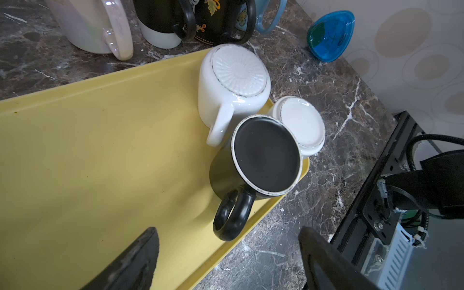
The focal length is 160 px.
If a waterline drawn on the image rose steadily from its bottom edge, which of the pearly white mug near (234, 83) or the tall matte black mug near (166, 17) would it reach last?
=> the tall matte black mug
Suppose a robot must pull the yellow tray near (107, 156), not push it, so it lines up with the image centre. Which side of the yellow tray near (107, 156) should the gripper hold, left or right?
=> right
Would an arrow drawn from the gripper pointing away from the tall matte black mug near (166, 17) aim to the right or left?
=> right
